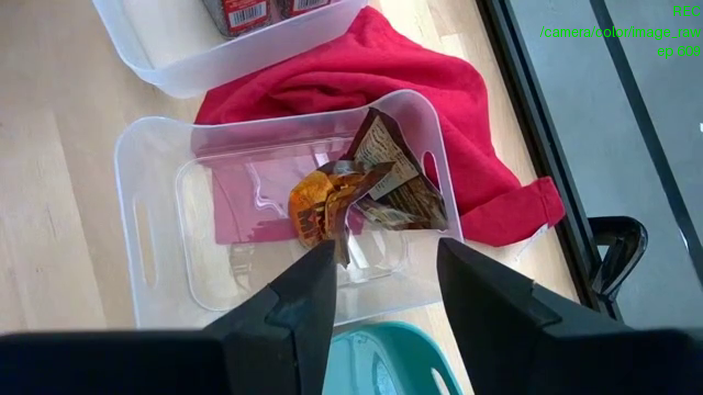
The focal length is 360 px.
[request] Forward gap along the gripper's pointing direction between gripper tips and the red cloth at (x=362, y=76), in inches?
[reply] about 6.5 inches
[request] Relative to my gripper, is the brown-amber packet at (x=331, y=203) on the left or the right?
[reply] left
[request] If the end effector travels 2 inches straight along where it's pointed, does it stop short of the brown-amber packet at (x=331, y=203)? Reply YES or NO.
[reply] YES
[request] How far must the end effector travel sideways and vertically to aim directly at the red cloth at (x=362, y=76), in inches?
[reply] left: 0.1 inches, then up: 1.8 inches
